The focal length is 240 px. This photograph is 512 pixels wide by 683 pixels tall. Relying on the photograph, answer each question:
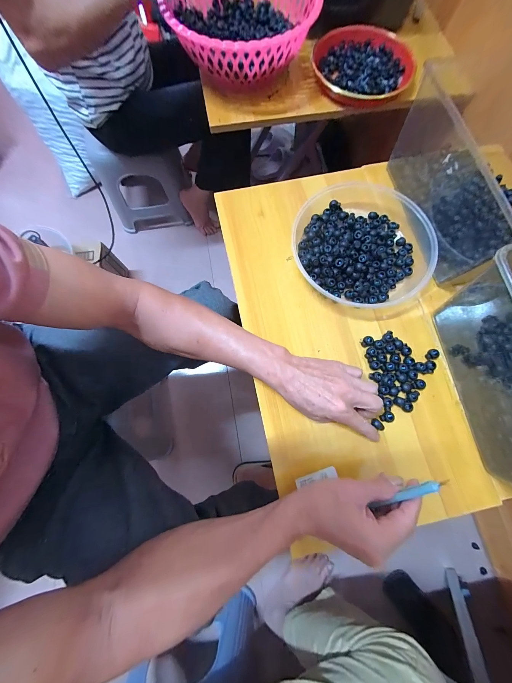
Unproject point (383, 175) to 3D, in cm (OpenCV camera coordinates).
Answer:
(24.8, -32.1, 46.9)

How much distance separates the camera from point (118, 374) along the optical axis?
0.446 m

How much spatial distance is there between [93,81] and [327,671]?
4.122 ft

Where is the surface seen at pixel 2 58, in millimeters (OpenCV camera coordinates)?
(-844, -941, 805)

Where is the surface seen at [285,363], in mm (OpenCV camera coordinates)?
(39, 29, 321)

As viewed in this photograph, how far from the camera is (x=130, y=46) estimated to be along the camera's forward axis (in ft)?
1.897

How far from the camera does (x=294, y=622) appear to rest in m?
0.534

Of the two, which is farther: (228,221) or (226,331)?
(228,221)

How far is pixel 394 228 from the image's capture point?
16.86 inches

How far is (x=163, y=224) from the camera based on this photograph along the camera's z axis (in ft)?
3.268

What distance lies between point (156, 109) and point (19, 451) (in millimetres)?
855

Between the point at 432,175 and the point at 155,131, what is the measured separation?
0.779m

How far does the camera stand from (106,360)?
0.430 meters

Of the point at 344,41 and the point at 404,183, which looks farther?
the point at 344,41

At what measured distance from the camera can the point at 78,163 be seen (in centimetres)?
98.4

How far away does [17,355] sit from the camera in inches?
10.92

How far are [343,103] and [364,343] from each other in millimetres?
512

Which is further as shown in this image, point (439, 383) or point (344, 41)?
point (344, 41)

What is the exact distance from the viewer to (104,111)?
0.615 metres

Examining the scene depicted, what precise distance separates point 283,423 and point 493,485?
0.296 metres

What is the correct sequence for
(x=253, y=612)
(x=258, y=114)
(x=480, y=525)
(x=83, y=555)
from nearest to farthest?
1. (x=83, y=555)
2. (x=258, y=114)
3. (x=253, y=612)
4. (x=480, y=525)

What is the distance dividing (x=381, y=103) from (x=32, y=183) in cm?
142.5

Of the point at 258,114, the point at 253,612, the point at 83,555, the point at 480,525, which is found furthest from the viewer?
the point at 480,525
